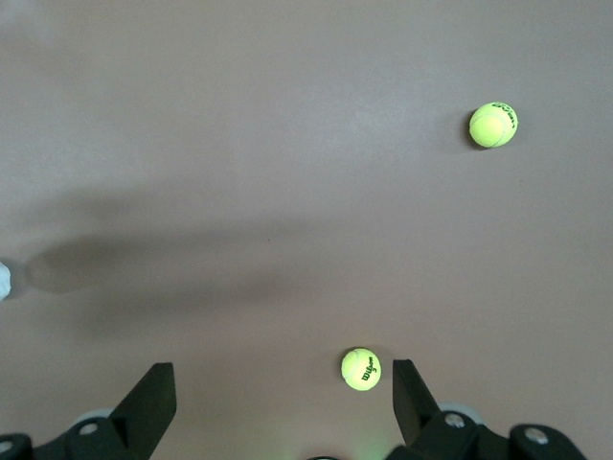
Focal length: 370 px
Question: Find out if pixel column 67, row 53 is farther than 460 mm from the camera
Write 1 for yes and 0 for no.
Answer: 1

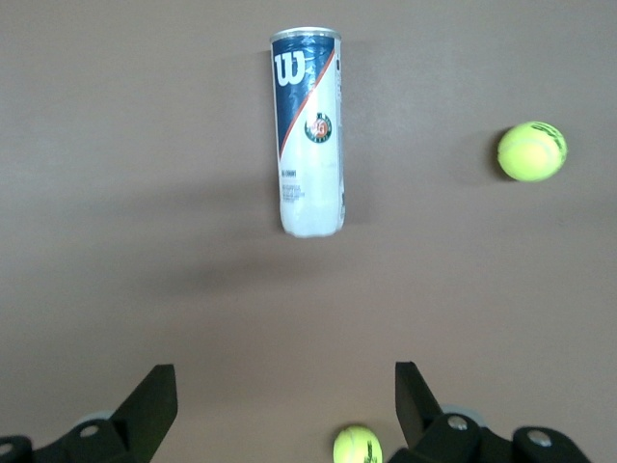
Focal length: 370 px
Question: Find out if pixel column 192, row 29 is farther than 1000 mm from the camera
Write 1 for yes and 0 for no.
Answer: 0

